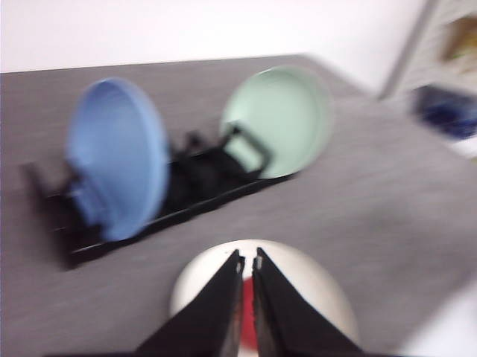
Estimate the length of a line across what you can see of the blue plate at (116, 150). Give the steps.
True size ≈ 19.3 cm
Edge pixels: (106, 79), (129, 237)
Apparent size = √((129 - 106)² + (237 - 79)²) = 160 px
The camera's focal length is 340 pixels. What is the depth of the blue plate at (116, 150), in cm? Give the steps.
Distance = focal length · true size / apparent size = 340 · 19.3 / 160 = 41.0 cm
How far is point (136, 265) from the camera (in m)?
0.44
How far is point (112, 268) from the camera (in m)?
0.43
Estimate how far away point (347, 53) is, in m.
1.29
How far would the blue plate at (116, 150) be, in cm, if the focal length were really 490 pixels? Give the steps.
Distance = focal length · true size / apparent size = 490 · 19.3 / 160 = 59.1 cm
